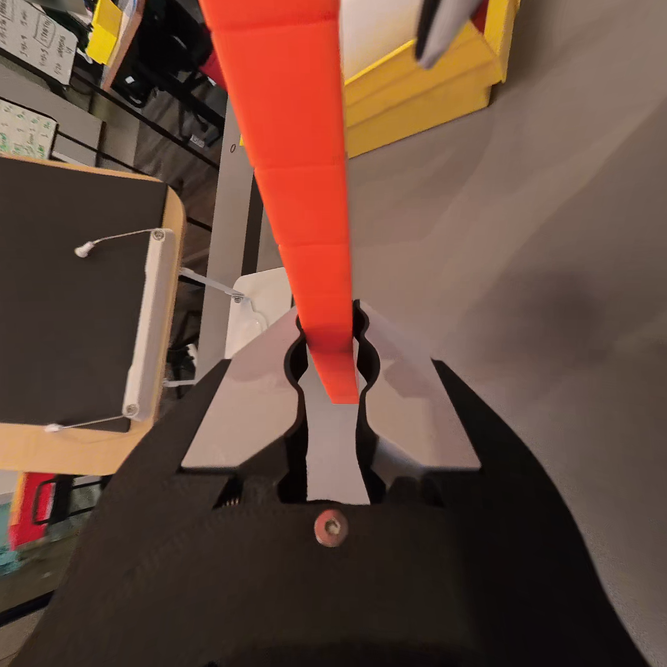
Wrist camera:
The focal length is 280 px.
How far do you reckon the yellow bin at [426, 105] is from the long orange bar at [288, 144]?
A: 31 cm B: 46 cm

A

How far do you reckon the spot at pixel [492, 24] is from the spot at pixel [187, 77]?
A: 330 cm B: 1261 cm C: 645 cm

A

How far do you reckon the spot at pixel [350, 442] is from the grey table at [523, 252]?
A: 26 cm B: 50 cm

A

